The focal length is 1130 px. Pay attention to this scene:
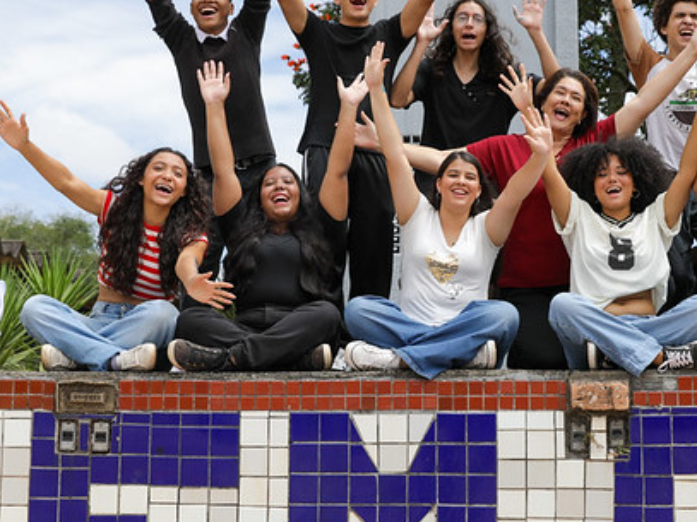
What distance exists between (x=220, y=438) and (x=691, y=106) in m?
3.13

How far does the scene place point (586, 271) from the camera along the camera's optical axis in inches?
197

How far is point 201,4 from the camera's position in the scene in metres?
6.03

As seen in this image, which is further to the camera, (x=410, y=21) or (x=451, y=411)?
(x=410, y=21)

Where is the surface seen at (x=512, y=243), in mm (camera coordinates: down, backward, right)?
(-82, -5381, 787)

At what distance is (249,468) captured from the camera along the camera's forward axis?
483 centimetres

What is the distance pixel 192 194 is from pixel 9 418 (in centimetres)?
131

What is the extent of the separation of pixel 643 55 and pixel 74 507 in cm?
371

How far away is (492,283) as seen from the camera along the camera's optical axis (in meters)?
5.49

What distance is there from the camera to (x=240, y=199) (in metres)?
5.61

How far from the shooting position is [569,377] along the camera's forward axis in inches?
186

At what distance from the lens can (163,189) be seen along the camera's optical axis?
5363mm

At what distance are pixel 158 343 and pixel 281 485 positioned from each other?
0.94 m

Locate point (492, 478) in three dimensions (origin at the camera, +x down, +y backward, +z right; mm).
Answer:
(914, -4711, 604)

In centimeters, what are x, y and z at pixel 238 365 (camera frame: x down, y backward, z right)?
(45, -494, -47)

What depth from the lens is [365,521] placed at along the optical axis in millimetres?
4740

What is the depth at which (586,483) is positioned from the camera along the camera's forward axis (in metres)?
4.68

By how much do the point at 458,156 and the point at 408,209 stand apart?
0.33 meters

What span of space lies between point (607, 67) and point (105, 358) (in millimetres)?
10314

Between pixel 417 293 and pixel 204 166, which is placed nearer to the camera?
pixel 417 293
